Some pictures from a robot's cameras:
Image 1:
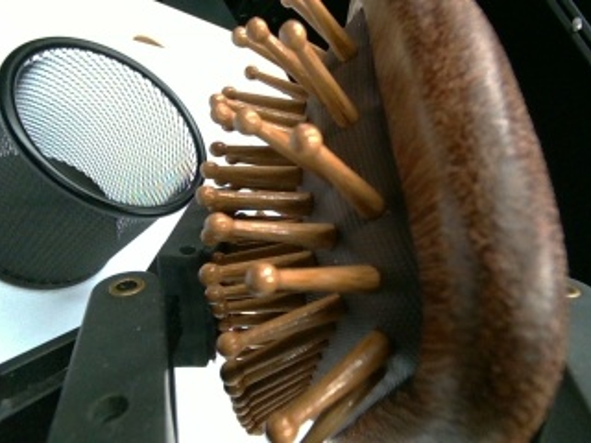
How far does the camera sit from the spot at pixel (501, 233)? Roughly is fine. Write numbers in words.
five centimetres
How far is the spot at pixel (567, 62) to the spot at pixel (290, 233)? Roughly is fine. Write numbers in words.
one hundred seventeen centimetres
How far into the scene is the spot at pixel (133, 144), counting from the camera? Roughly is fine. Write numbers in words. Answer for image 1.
twenty-two centimetres
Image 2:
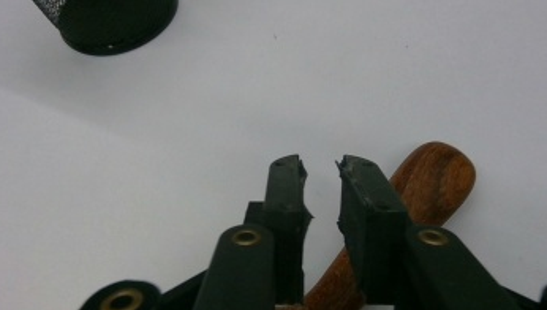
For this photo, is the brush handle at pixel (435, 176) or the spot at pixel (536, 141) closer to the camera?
the brush handle at pixel (435, 176)
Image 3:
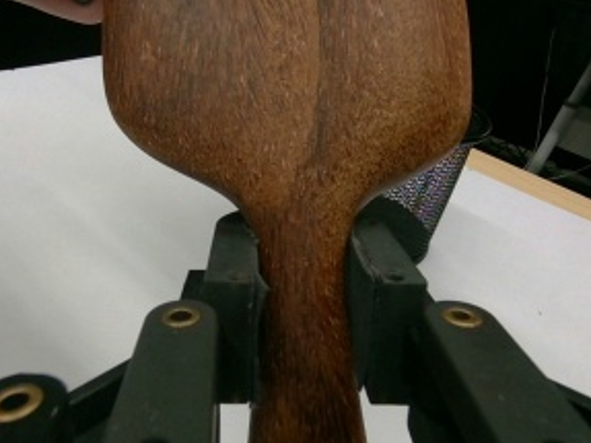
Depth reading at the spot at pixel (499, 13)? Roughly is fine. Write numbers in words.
one hundred sixty centimetres
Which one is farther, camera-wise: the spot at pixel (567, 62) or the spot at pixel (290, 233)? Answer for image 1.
the spot at pixel (567, 62)
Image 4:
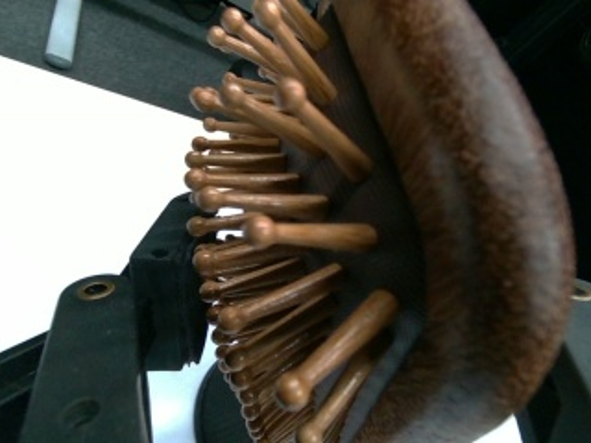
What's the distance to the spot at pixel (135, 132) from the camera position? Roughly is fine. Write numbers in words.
twenty-nine centimetres
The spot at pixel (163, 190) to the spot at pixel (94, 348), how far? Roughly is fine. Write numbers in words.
twenty-two centimetres
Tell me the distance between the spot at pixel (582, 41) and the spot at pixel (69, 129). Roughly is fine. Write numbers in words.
one hundred thirty-two centimetres
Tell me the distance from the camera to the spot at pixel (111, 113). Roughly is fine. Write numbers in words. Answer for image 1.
twenty-one centimetres
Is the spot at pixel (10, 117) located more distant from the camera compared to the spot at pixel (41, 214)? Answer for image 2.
yes
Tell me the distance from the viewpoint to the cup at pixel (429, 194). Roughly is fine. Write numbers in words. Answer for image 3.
twenty-six centimetres
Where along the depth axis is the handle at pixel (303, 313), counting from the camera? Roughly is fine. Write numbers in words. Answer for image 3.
eight centimetres
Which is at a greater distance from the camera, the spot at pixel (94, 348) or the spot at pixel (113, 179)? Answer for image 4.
the spot at pixel (113, 179)
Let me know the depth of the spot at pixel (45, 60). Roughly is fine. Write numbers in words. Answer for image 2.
twenty-four centimetres
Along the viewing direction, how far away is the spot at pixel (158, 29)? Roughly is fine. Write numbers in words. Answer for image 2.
twenty-three centimetres
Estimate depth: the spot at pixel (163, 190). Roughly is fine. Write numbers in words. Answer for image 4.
twenty-seven centimetres
